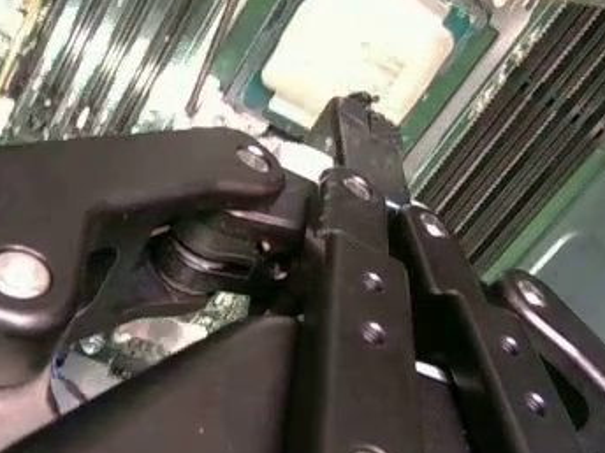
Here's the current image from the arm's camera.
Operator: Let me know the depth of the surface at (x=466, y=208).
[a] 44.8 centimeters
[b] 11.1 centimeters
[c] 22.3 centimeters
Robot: [c]
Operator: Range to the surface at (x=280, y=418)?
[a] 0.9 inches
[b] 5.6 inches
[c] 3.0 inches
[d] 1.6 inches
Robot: [c]
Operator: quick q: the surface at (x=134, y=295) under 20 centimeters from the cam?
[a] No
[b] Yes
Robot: [b]
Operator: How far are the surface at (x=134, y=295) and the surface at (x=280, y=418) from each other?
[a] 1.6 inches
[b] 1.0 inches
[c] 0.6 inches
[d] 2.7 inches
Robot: [a]
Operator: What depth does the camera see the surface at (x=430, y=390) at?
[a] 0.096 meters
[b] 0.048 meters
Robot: [a]
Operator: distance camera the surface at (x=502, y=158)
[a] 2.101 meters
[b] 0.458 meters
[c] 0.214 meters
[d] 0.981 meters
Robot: [c]
